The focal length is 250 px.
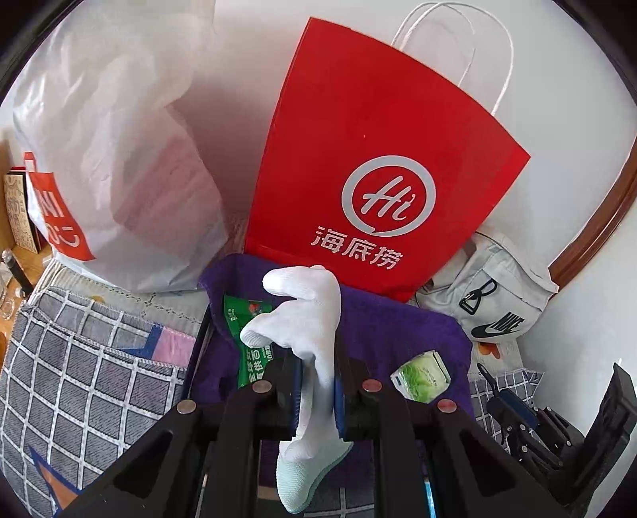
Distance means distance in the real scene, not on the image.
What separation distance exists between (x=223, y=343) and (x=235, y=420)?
173 mm

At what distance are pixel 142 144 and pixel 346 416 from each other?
167 millimetres

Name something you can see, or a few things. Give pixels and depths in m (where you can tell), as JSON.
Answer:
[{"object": "red paper bag", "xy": [382, 167], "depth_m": 0.175}, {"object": "white glove", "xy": [306, 318], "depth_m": 0.109}, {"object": "small tissue pack", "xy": [422, 374], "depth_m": 0.256}, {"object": "white plastic bag", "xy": [119, 139]}]

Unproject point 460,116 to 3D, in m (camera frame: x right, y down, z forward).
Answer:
(0.111, -0.122, 0.132)

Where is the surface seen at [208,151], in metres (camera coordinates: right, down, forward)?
(-0.131, -0.154, 0.252)

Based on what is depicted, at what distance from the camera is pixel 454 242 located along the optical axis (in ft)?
0.76

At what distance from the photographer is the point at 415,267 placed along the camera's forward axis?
0.26 meters

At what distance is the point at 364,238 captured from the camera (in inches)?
9.22

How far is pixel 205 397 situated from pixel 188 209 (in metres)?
0.16

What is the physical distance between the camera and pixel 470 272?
0.952 feet

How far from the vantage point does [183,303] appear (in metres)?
0.23

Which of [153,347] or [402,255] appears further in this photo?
[402,255]

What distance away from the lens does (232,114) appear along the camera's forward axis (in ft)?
0.75

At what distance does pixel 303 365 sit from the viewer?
99 millimetres

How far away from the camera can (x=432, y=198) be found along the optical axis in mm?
192

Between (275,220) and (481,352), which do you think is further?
(481,352)

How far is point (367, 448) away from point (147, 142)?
0.31 m

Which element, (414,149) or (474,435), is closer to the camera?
(474,435)
